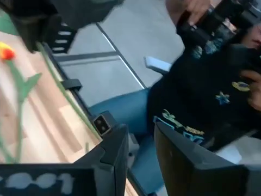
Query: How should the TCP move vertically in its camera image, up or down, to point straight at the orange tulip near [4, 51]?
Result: Head up to aim at the orange tulip near [4, 51].
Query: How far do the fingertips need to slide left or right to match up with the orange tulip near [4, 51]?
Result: About 0.302 m to the left, I think.
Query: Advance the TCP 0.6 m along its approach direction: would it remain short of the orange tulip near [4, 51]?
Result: No.
